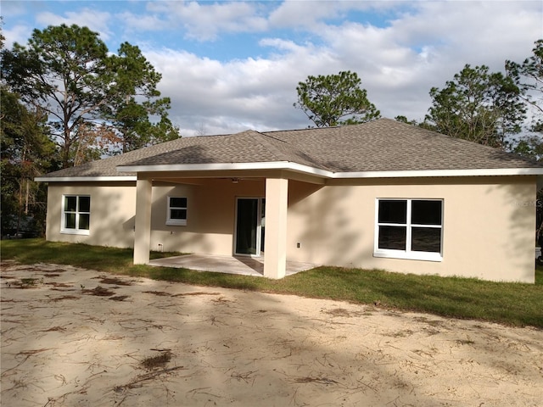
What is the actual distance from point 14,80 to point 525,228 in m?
28.8

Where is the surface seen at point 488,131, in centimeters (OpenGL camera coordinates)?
(1305, 437, -2466)

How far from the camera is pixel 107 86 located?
28.2 metres

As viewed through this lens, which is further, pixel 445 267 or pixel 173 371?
pixel 445 267

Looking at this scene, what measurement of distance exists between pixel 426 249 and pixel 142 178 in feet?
26.3

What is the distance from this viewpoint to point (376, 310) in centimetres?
725

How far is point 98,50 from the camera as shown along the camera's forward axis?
27.9 m

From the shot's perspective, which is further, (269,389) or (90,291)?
(90,291)

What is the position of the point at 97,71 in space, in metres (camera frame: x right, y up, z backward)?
(-12.13, 9.18, -28.50)

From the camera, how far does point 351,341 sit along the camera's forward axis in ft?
18.1

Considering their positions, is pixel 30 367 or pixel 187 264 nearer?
pixel 30 367

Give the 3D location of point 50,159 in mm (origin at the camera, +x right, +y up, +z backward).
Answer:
(-12856, 2542, -23828)

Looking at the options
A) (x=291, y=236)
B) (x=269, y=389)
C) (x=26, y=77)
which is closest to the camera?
(x=269, y=389)

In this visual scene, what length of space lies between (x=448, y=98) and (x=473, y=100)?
1.59m

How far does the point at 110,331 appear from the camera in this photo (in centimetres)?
574

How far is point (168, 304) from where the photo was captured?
745 cm

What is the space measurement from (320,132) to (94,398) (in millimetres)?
13856

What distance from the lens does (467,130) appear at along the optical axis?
1028 inches

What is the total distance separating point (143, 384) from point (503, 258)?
9290 mm

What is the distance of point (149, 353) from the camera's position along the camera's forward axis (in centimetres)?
496

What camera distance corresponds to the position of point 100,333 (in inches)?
222

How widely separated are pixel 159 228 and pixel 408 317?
436 inches

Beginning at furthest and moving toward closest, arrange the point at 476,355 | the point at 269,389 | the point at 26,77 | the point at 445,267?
the point at 26,77 → the point at 445,267 → the point at 476,355 → the point at 269,389
